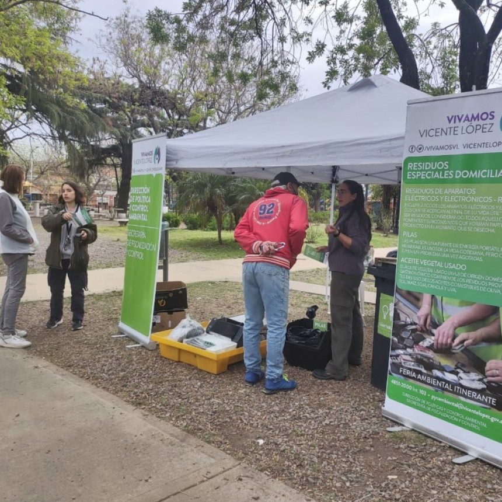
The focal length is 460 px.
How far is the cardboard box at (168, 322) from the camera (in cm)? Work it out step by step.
Edges: (152, 319), (185, 316)
Real span ≈ 39.3 cm
Span in the image = √((185 - 152)² + (319 - 316)²) = 33 px
Depth = focal length · real span / span in the image = 460 · 39.3 / 33 = 547.8 cm
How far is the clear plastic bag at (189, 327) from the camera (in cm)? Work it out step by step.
Edges: (196, 320), (175, 341)
Real span ≈ 30.2 cm
Span in the image = √((196 - 175)² + (341 - 320)²) = 30 px
Depth = focal length · real span / span in the image = 460 · 30.2 / 30 = 463.1 cm
